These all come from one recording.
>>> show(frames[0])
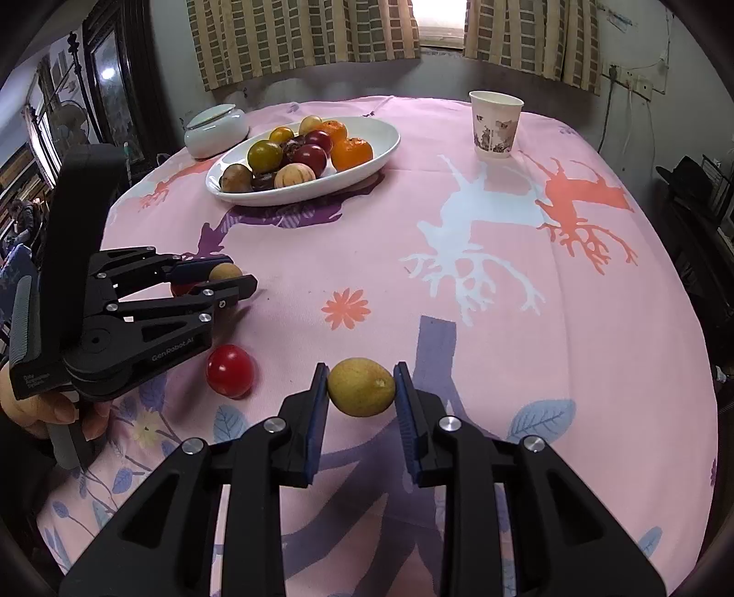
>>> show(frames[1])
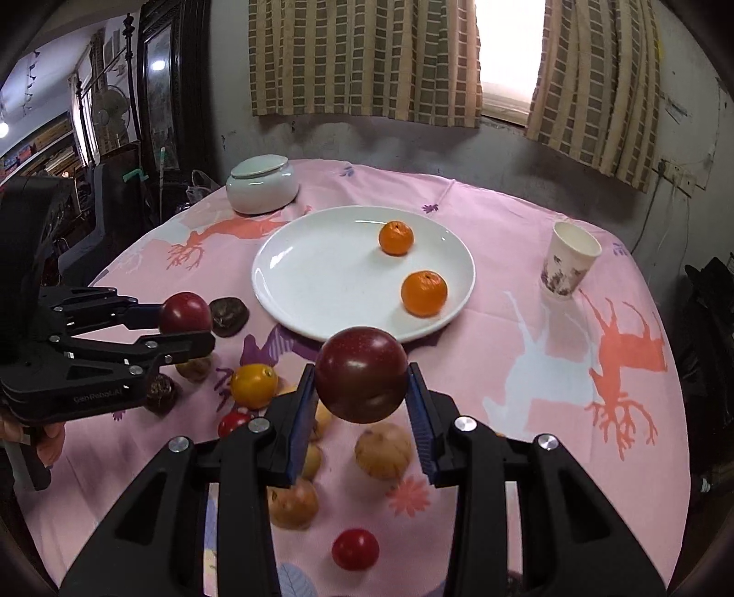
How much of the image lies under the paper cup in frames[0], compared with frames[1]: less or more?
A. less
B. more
B.
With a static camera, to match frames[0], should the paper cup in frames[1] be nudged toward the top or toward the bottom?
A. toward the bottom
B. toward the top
B.
